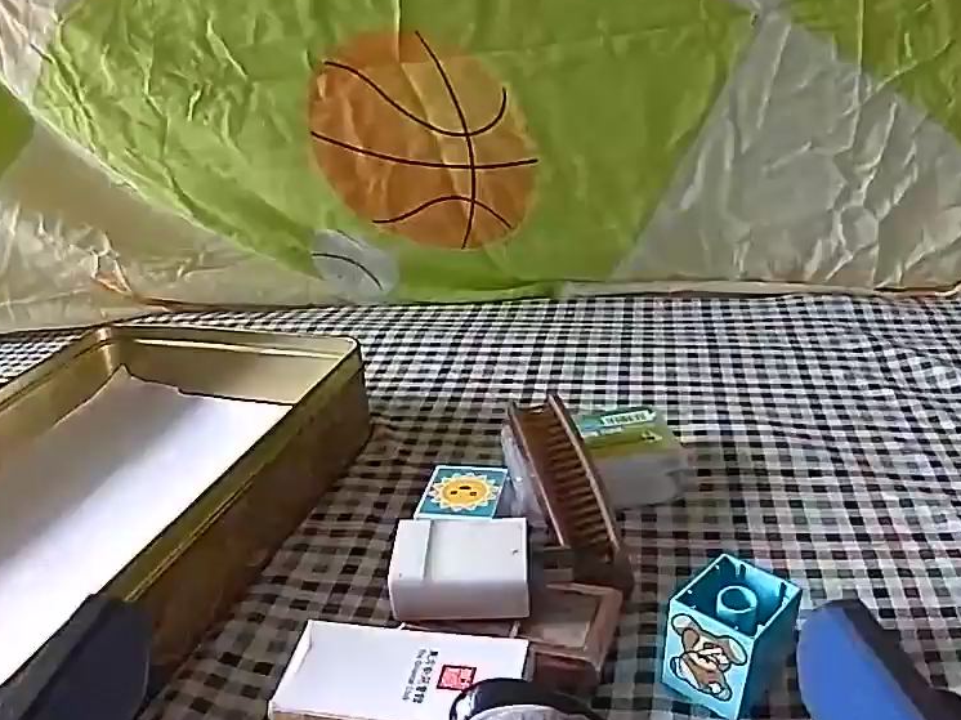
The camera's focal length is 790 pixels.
Q: A person stands across from the camera looking straight at it. To that person, is the white charger on the left or right side of the blue bear block at pixel [729, 629]?
A: Right
Q: To slide the blue bear block at pixel [729, 629] away from the centre of the photo, which side of it should you push on, right or left?
A: Left
